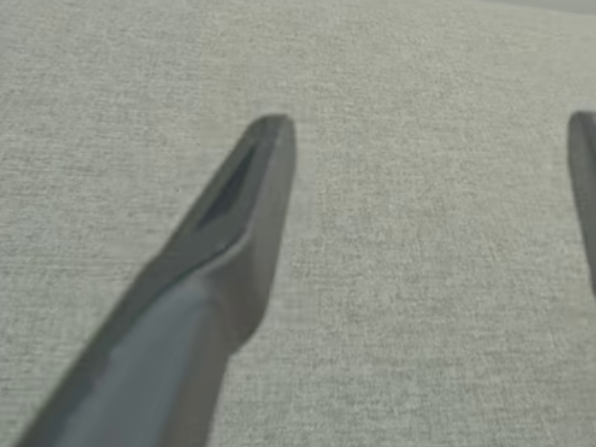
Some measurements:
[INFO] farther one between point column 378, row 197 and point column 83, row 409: point column 378, row 197
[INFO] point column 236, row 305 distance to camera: 85 millimeters
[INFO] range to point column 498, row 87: 339 millimeters
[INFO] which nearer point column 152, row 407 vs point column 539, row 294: point column 152, row 407
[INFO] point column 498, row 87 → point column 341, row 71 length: 82 millimeters
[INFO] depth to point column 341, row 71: 329 millimeters
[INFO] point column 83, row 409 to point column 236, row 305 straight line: 21 millimeters
